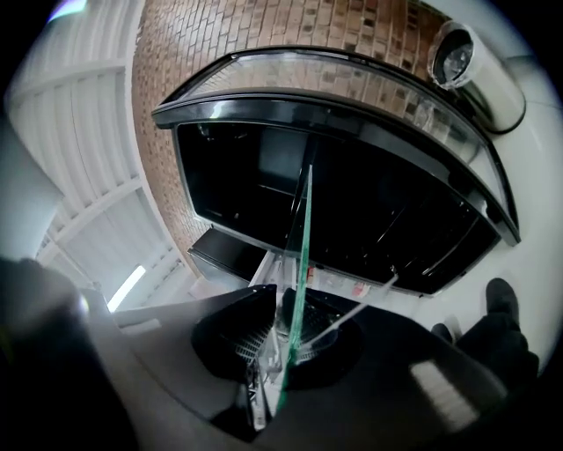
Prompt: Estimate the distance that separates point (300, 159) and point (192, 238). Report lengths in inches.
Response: It's about 66.3 inches.

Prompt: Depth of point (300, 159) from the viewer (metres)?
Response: Estimated at 0.510 metres.

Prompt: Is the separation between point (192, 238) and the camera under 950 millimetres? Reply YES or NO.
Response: NO

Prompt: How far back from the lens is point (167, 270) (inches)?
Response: Roughly 83.7 inches from the viewpoint.

